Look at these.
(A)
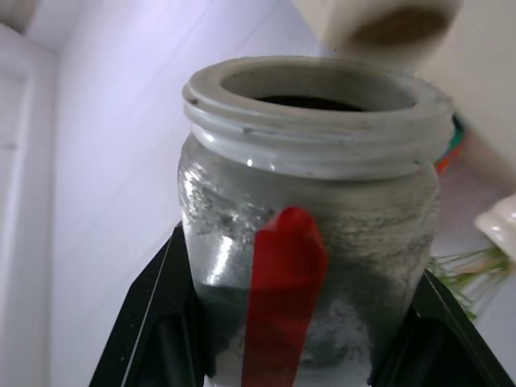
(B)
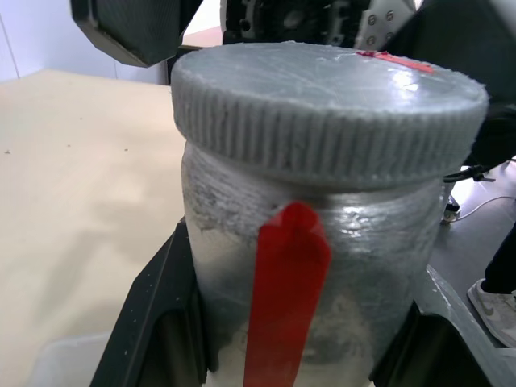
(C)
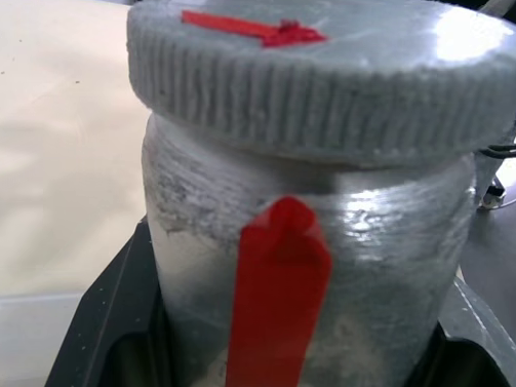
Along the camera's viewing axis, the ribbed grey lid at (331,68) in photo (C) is 4.6 centimeters out.
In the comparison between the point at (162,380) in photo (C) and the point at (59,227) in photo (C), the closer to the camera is the point at (162,380) in photo (C).
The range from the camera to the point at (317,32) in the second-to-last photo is 11.3 centimeters.
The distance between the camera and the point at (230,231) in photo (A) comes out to 5.6 centimeters.
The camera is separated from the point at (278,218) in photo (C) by 5.5 centimeters.
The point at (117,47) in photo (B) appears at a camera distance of 6.8 centimeters.
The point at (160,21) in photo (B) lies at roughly 7.4 centimeters from the camera.
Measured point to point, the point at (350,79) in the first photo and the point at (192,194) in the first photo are 4.2 centimeters apart.
